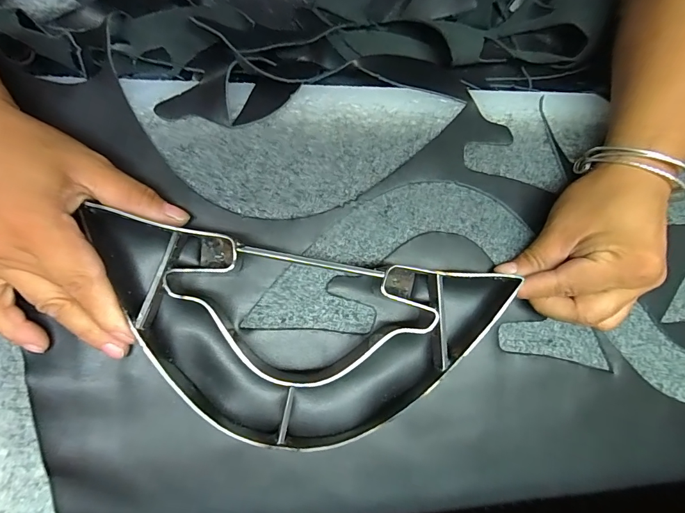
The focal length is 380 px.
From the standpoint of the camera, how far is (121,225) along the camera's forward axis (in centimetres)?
23.9

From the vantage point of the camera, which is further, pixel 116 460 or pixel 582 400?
pixel 582 400

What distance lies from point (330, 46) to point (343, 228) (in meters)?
0.149

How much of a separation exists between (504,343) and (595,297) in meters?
0.068

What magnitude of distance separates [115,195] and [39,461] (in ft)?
0.567

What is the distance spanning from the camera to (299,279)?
0.265 m

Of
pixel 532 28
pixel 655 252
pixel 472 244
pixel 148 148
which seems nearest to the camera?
pixel 655 252

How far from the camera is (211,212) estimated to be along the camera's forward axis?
259 mm

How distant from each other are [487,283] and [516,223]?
5.8 cm

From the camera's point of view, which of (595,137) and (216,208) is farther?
(595,137)

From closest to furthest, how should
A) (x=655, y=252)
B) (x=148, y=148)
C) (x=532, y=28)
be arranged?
(x=655, y=252), (x=148, y=148), (x=532, y=28)

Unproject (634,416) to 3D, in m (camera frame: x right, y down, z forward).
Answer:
(0.221, 0.121, 0.287)

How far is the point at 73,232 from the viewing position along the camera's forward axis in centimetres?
20.2

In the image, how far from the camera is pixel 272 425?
0.782ft

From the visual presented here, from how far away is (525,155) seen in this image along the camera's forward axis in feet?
0.963

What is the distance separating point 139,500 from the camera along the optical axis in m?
0.238

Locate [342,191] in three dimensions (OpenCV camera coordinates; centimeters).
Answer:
(0.0, -4.7, 27.4)

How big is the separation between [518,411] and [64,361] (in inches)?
12.20

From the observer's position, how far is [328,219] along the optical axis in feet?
0.888

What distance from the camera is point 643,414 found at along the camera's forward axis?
0.945 feet

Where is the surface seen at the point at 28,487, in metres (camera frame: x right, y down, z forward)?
(-0.194, 0.143, 0.235)

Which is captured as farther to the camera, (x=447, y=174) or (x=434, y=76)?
(x=434, y=76)

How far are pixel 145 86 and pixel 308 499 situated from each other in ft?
0.988
